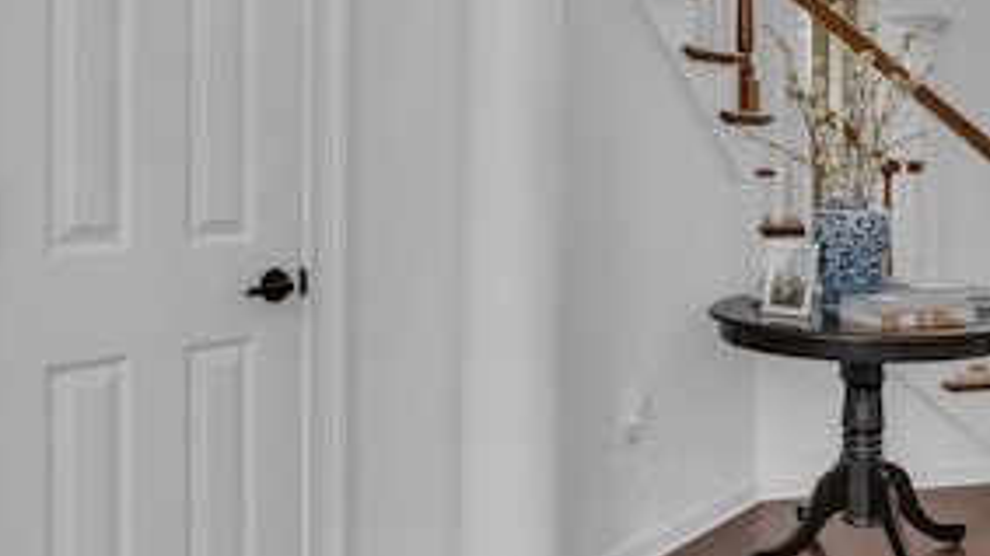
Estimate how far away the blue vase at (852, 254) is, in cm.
329.9
